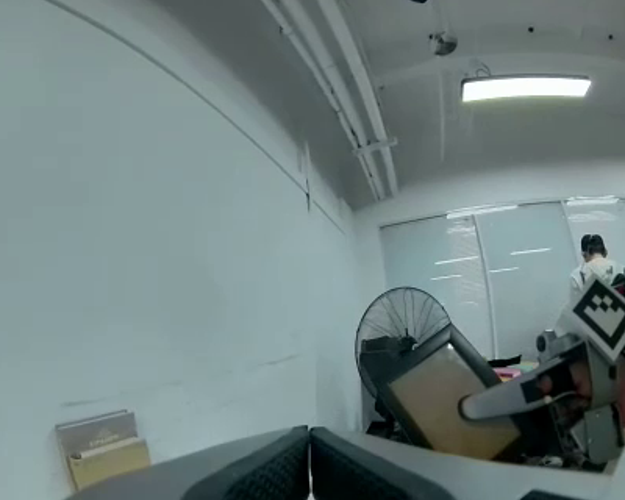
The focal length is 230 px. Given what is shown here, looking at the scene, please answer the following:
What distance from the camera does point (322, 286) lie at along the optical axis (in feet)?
5.26

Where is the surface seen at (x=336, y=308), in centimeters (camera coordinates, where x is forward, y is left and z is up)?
(179.0, -19.1, -45.2)

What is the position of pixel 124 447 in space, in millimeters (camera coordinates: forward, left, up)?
(284, 386, -370)

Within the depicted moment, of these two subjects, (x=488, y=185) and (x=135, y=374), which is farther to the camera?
(x=488, y=185)

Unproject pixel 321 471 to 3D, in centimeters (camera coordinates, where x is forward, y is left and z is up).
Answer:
(7.1, -0.4, -9.1)

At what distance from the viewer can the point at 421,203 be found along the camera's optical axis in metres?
2.63

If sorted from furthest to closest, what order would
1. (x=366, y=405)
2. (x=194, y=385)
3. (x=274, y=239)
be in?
(x=366, y=405) → (x=274, y=239) → (x=194, y=385)

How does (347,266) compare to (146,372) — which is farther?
(347,266)

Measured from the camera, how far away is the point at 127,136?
0.57 meters

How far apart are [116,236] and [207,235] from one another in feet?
1.03

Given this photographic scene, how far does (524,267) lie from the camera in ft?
6.58

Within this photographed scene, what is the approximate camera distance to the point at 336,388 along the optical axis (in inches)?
58.28

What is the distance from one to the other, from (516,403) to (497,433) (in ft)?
0.15

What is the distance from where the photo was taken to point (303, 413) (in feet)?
3.41

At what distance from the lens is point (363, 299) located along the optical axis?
2.58 metres

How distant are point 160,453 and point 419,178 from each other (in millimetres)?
3164

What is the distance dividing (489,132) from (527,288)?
189.1 centimetres

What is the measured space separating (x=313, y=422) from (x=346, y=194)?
2.43 meters

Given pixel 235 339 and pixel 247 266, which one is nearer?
pixel 235 339

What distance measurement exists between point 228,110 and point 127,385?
116.1 cm

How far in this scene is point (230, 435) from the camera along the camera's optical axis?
1.992 ft

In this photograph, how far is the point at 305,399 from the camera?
108.2cm

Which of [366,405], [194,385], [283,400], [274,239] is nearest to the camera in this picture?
[194,385]
